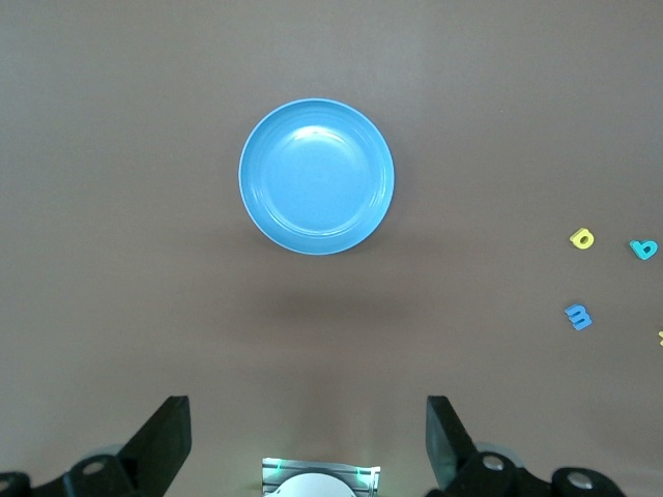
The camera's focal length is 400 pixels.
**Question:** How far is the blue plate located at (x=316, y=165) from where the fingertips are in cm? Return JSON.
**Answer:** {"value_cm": 40.0}

